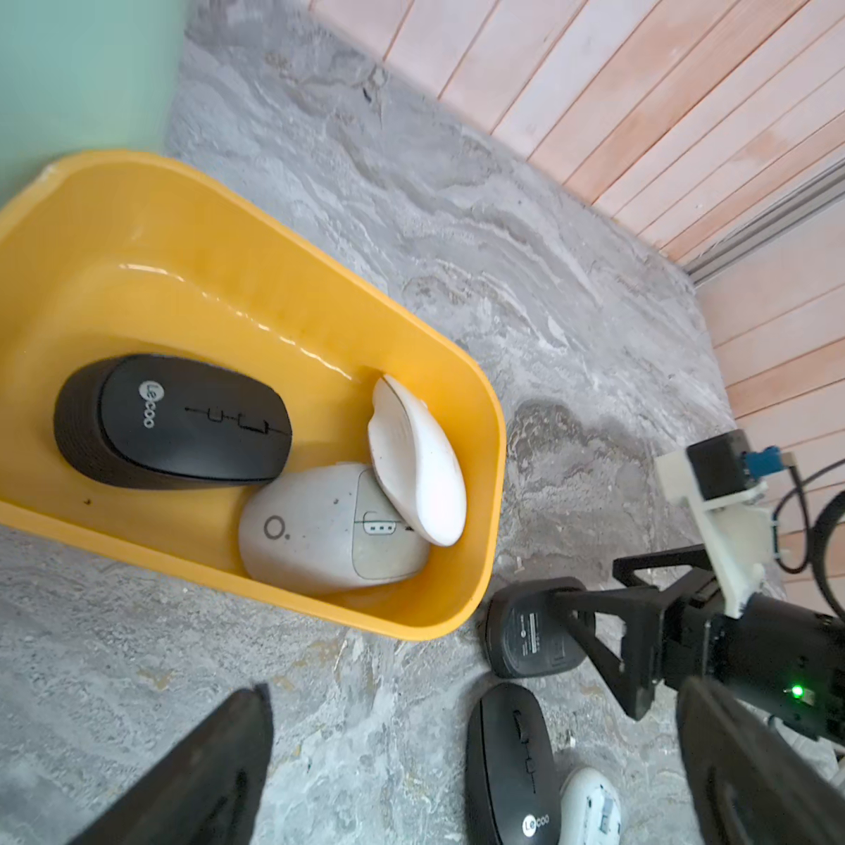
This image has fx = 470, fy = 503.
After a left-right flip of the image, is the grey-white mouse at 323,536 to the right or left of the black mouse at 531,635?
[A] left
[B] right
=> B
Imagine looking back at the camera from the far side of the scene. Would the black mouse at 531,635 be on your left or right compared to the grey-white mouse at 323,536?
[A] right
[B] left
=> B
